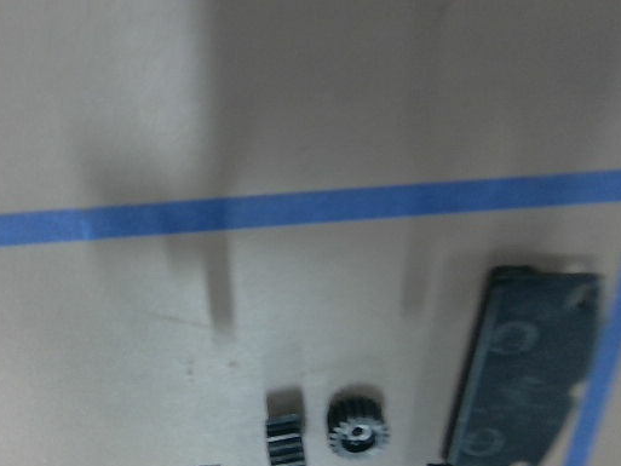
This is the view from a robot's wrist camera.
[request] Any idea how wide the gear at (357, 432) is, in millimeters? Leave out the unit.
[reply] 20
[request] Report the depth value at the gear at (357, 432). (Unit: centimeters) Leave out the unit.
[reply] 20.4
